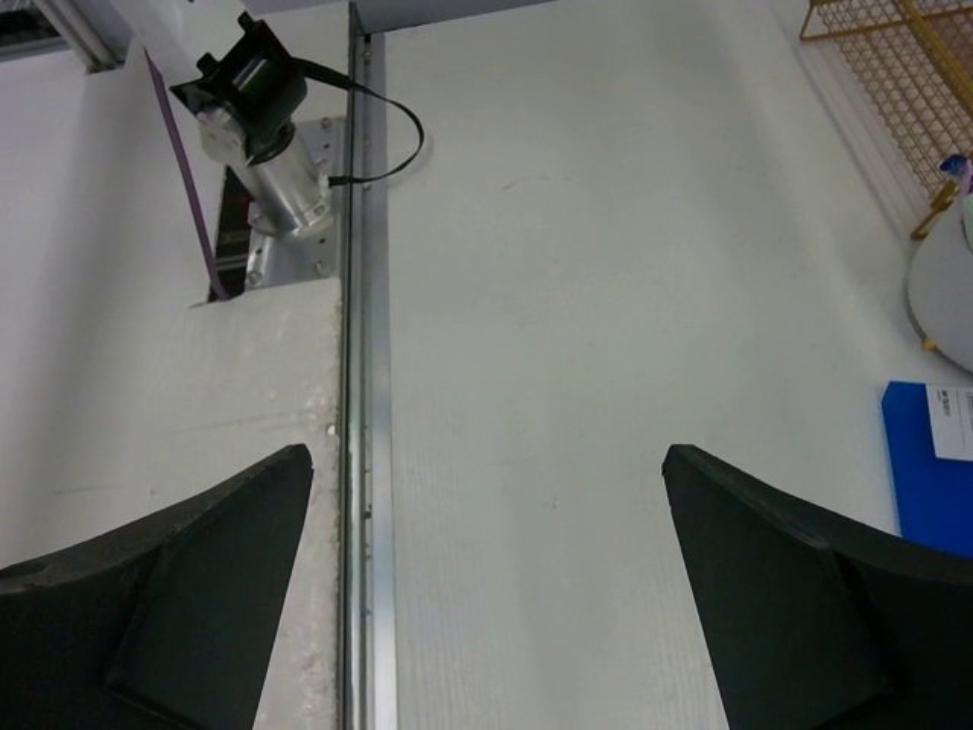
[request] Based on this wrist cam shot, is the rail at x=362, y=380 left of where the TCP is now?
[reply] yes
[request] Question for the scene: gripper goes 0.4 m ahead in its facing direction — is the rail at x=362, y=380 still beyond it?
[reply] no
